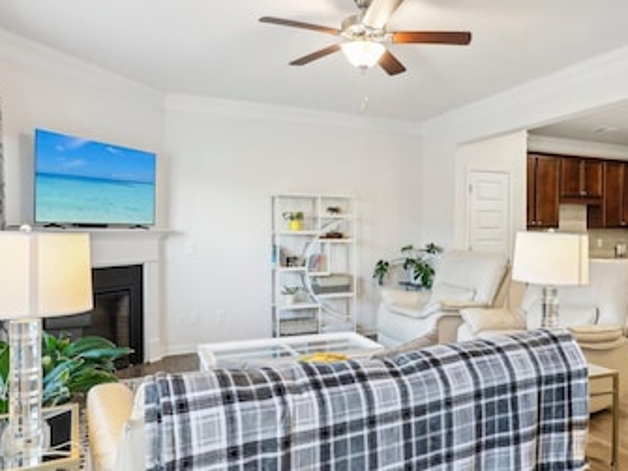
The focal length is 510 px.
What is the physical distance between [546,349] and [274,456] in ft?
3.56

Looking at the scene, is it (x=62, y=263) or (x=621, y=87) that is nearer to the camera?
(x=62, y=263)

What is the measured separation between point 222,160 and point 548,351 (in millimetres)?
4200

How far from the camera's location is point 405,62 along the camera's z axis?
404cm

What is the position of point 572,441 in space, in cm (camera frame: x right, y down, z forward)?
(101, 80, 187)

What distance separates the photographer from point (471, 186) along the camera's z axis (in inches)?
224

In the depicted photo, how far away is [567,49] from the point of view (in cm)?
358

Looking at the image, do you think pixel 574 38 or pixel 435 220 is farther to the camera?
pixel 435 220

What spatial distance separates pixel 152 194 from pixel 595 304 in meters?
3.87

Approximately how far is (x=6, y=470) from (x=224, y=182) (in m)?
4.05

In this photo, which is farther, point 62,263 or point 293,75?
point 293,75

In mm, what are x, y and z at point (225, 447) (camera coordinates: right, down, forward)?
(-227, 569, 1396)

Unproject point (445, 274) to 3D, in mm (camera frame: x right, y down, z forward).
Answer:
(1310, 390, 4900)

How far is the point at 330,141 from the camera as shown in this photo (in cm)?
586

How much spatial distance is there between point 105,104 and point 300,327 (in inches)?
112

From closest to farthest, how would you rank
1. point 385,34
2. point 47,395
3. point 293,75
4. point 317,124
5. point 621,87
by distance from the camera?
point 47,395 < point 385,34 < point 621,87 < point 293,75 < point 317,124

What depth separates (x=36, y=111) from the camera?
13.7 feet

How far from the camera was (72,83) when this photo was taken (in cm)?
441

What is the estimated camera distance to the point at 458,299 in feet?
14.8

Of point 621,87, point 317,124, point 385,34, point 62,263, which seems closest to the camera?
point 62,263

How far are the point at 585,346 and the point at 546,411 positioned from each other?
5.12ft

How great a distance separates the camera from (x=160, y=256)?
203 inches

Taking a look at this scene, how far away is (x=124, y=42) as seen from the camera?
153 inches
